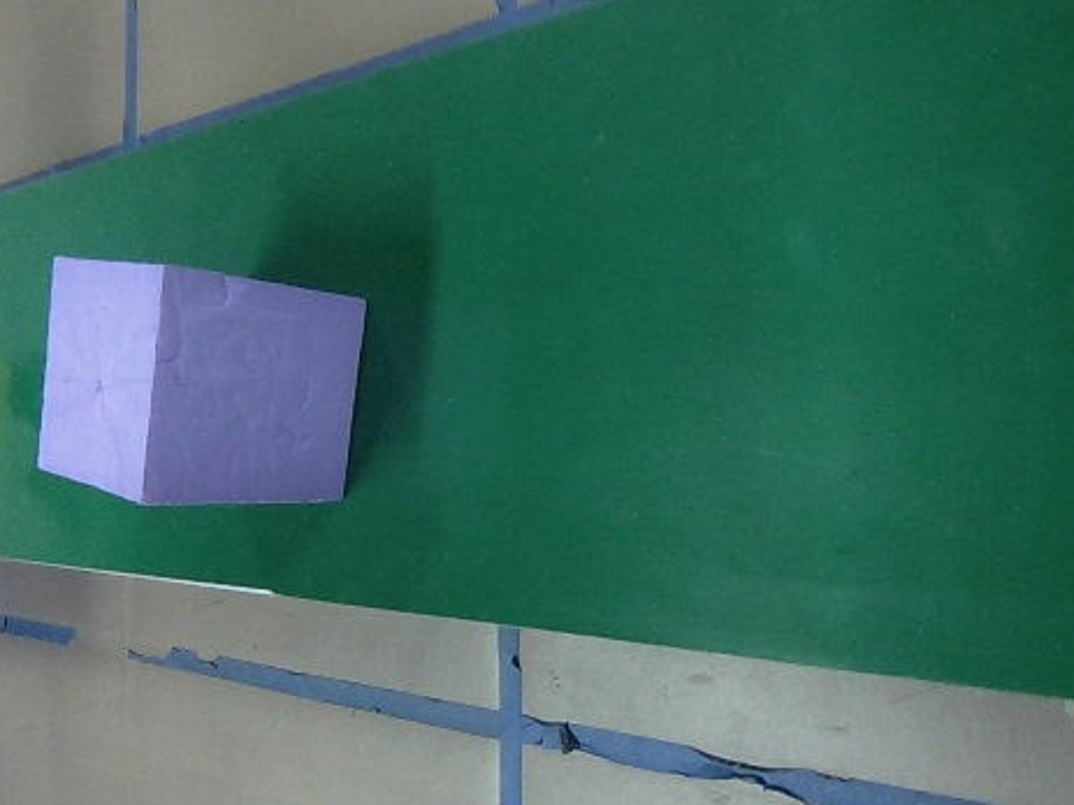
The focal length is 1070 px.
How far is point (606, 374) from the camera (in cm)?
25.3
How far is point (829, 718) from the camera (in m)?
0.30
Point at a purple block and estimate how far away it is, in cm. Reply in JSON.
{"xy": [196, 379], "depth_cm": 26.8}
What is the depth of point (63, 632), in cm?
56.6
